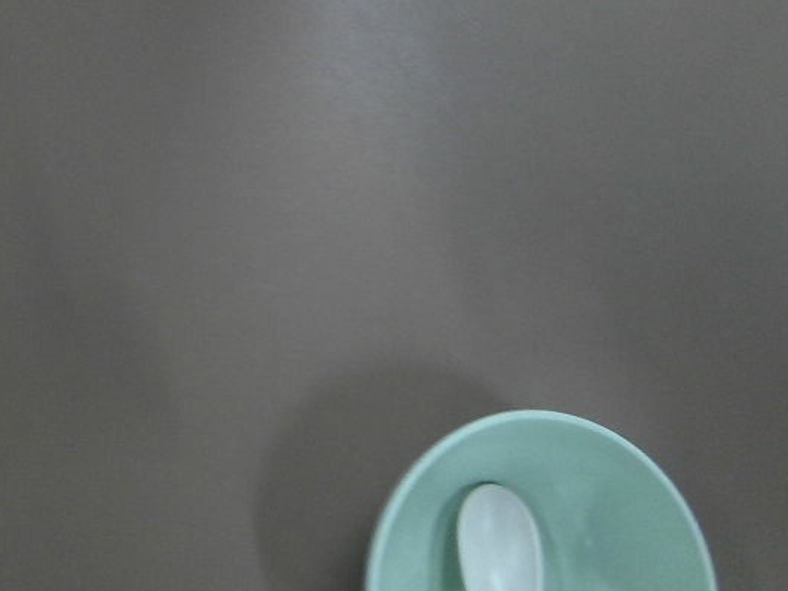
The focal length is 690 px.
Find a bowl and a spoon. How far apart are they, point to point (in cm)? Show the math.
Bowl: pixel (629, 569), depth ≈ 28.0 cm
Spoon: pixel (497, 532), depth ≈ 29.4 cm
Difference across the image ≈ 5.1 cm
Depth difference = 29.4 − 28.0 = 1.4 cm
Straight-line distance = √(difference across the image² + depth difference²) = √(5.1² + 1.4²) = 5.3 cm
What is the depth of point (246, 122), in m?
0.32
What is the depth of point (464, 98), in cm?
34.7
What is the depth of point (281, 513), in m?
0.29
